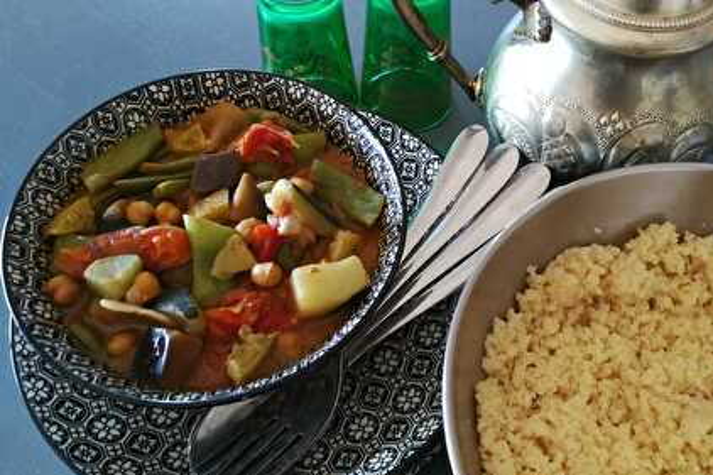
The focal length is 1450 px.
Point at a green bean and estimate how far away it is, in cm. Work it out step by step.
Position in the image: (146, 183)
Edge pixels: (117, 188), (190, 174)
Apparent size = √((190 - 117)² + (188 - 174)²) = 74 px
Physical size ≈ 3.0 cm
Distance from the camera = focal length · physical size / apparent size = 1450 · 3.0 / 74 = 58.8 cm
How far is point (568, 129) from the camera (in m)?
0.590
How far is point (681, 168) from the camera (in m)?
0.583
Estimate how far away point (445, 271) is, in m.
0.591
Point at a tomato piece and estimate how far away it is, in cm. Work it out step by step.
Position in the image: (146, 245)
Edge pixels: (88, 244), (190, 247)
Apparent size = √((190 - 88)² + (247 - 244)²) = 102 px
Physical size ≈ 4.0 cm
Distance from the camera = focal length · physical size / apparent size = 1450 · 4.0 / 102 = 56.9 cm
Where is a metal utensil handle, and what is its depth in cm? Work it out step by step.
Position in the image: (458, 252)
Edge pixels: (348, 357), (546, 168)
Apparent size = √((546 - 348)² + (357 - 168)²) = 274 px
Physical size ≈ 11.4 cm
Distance from the camera = focal length · physical size / apparent size = 1450 · 11.4 / 274 = 60.3 cm
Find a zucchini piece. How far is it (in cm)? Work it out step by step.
Position in the image: (205, 257)
Edge pixels: (203, 218), (208, 305)
Apparent size = √((208 - 203)² + (305 - 218)²) = 87 px
Physical size ≈ 3.4 cm
Distance from the camera = focal length · physical size / apparent size = 1450 · 3.4 / 87 = 56.7 cm
